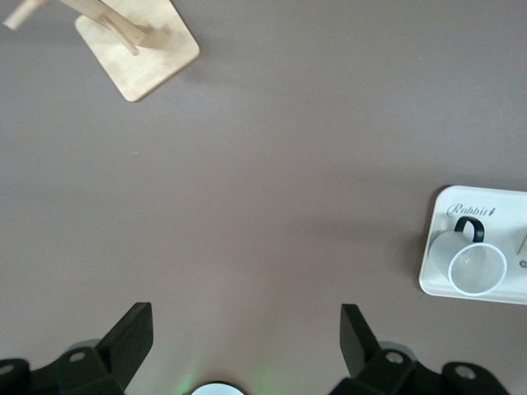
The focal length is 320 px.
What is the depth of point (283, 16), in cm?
53.3
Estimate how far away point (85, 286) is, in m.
0.662
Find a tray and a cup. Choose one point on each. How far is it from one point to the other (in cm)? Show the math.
Tray: at (441, 194), depth: about 58.2 cm
Cup: at (476, 268), depth: about 58.5 cm
Gap across the image: about 15.3 cm
Depth gap = 58.5 - 58.2 = 0.3 cm
Total distance = sqrt(gap across the image^2 + depth gap^2) = sqrt(15.3^2 + 0.3^2) = 15.3 cm
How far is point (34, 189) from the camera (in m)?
0.619
